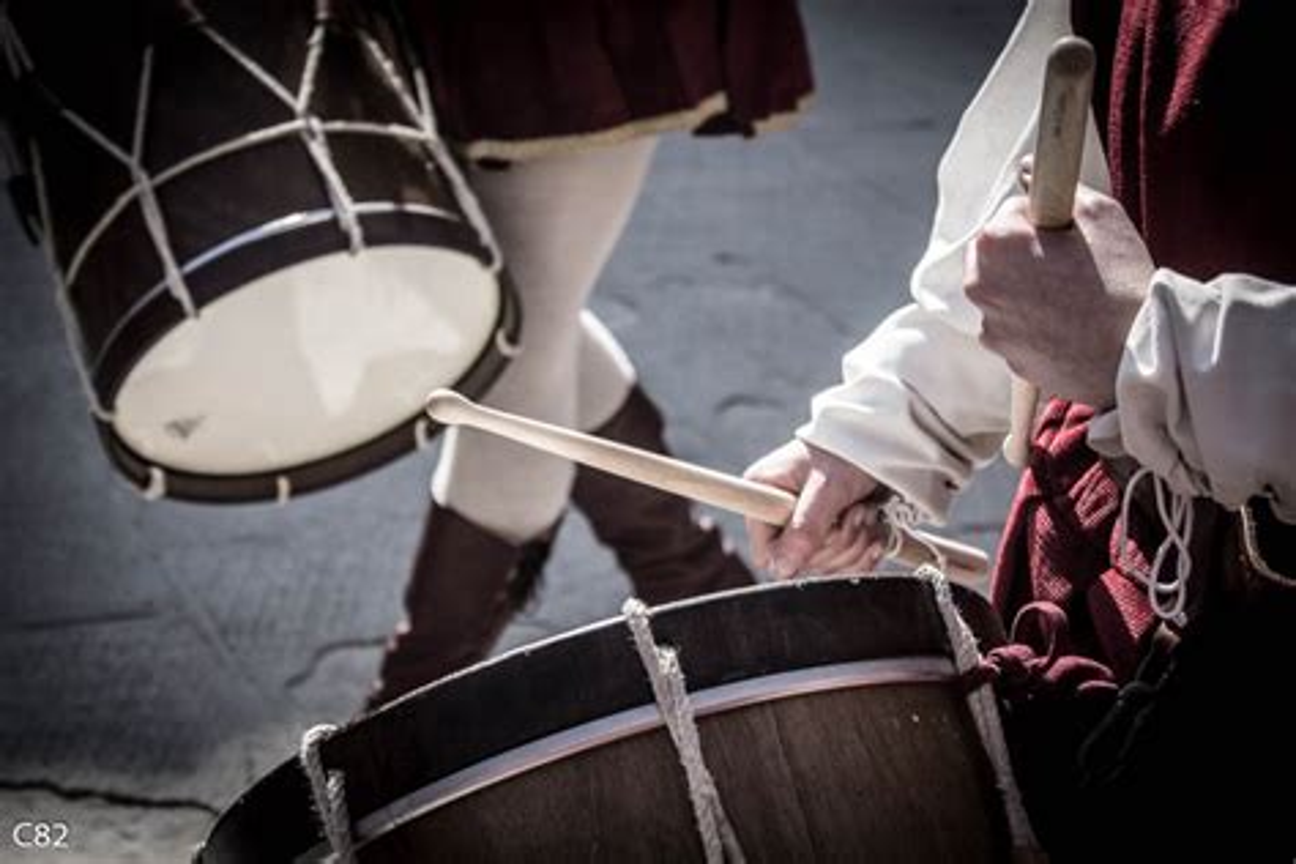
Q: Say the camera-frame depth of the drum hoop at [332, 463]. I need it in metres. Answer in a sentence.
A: From the lens, the drum hoop at [332, 463] is about 2.15 m away.
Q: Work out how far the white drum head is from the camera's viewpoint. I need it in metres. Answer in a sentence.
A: The white drum head appears at a camera distance of 2.14 m.
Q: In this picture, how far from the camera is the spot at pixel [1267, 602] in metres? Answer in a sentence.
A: The estimated depth of the spot at pixel [1267, 602] from the camera is 1.48 m.
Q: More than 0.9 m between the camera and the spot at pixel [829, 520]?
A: yes
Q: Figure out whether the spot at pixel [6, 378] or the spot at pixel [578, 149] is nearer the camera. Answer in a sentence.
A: Looking at the spot at pixel [578, 149] and the spot at pixel [6, 378], what sits nearer the lens is the spot at pixel [578, 149].
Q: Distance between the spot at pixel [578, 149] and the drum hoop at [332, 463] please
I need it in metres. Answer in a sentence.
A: The distance separating the spot at pixel [578, 149] and the drum hoop at [332, 463] is roughly 0.35 m.
